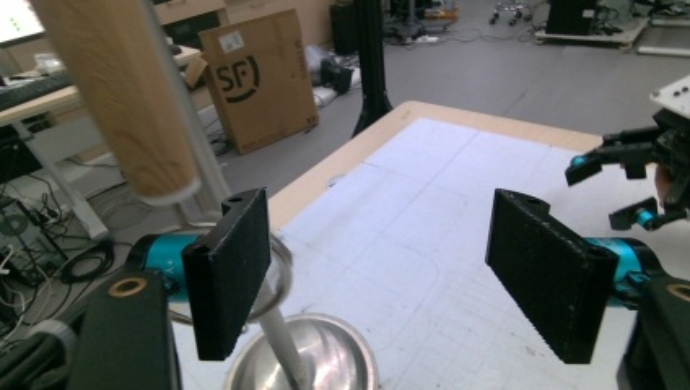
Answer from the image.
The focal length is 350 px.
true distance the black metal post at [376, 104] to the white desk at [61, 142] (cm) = 138.3
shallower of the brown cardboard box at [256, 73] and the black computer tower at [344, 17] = brown cardboard box
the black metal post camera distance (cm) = 153.5
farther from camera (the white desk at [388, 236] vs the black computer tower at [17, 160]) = black computer tower
